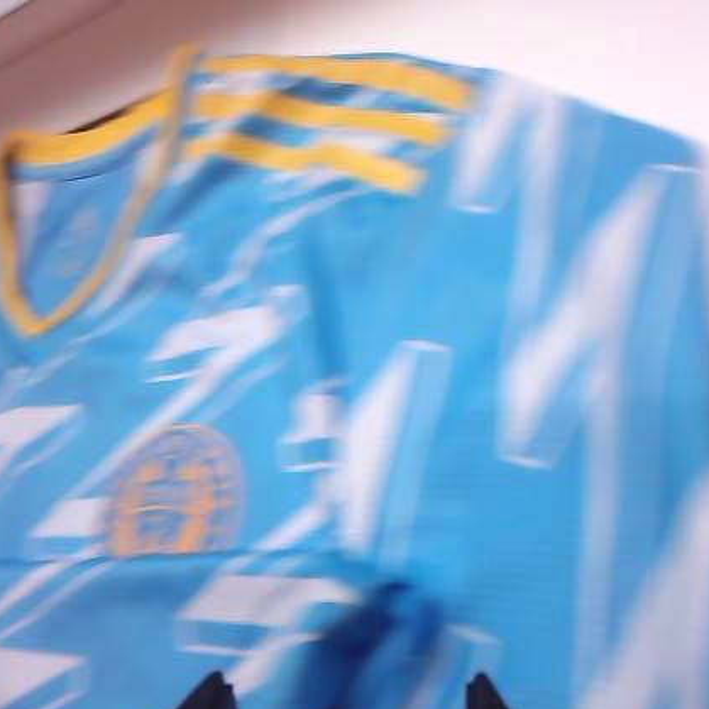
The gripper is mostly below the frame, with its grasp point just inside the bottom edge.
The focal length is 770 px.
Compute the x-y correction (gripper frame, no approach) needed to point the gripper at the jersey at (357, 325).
left 1.9 centimetres, then down 3.7 centimetres
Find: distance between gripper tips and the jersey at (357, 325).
18.9 centimetres
